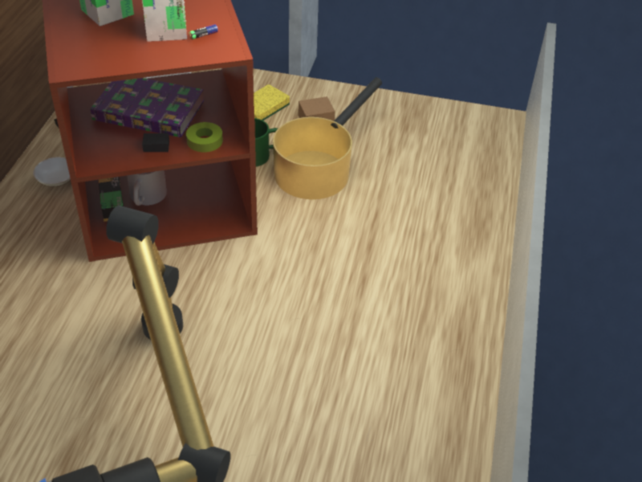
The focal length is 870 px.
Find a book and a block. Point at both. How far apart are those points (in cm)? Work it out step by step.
Book: at (148, 105), depth: about 168.1 cm
Block: at (156, 142), depth: about 161.0 cm
Gap in the image plane: about 8.4 cm
Depth gap = 168.1 - 161.0 = 7.1 cm
Total distance = sqrt(gap in the image plane^2 + depth gap^2) = sqrt(8.4^2 + 7.1^2) = 11.0 cm
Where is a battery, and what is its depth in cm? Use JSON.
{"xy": [203, 31], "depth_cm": 152.3}
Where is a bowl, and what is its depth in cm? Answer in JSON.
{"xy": [52, 172], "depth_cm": 189.4}
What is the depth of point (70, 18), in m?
1.56
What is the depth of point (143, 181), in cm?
177.3
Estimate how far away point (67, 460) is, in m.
1.40
